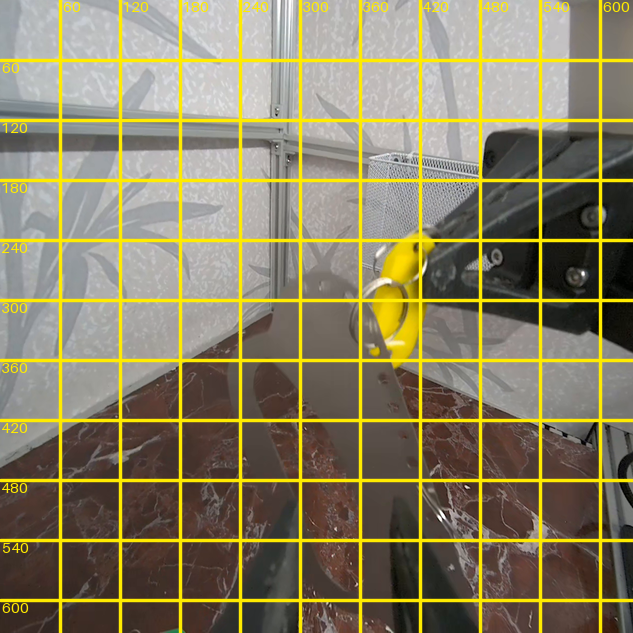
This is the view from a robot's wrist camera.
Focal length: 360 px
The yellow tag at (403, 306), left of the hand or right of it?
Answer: Right
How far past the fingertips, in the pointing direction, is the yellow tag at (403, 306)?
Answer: 1.9 inches
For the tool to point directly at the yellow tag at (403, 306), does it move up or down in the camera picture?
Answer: Up
